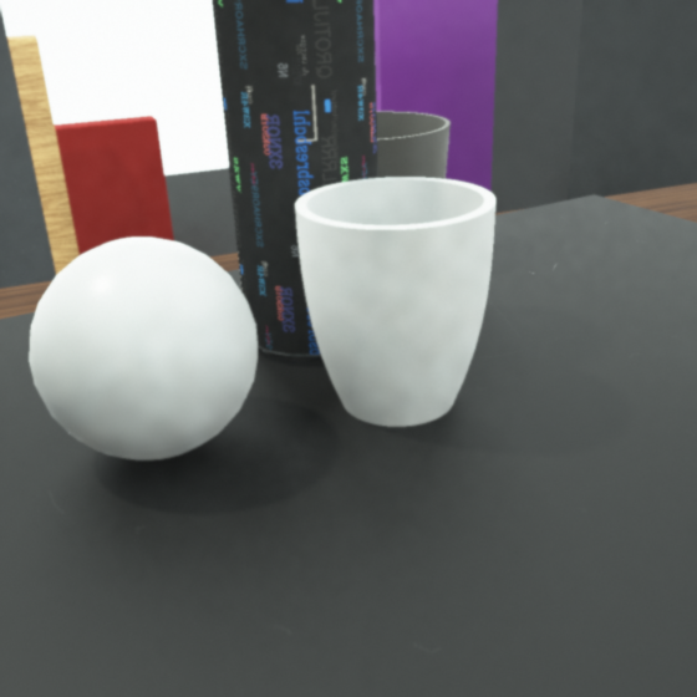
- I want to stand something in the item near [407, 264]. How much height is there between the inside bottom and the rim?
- 6.3 cm.
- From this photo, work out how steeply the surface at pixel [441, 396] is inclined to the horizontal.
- 71°.
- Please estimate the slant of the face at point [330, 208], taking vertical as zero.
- 1°.
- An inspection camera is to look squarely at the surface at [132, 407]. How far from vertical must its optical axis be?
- 89°.
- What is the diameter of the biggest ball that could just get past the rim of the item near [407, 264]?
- 5.3 cm.
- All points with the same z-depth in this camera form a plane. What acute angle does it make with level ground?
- 65°.
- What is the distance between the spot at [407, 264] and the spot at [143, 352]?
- 7.3 cm.
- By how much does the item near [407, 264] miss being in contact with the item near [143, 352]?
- 1.8 cm.
